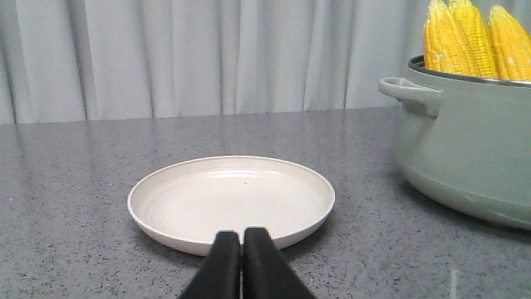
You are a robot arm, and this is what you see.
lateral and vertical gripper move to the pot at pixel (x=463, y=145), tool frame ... 19.8 cm right / 6.5 cm down
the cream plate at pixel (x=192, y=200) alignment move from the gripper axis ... 4.5 cm left / 14.4 cm down
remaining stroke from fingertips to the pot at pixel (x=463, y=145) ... 25.1 cm
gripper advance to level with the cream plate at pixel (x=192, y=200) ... 30.3 cm
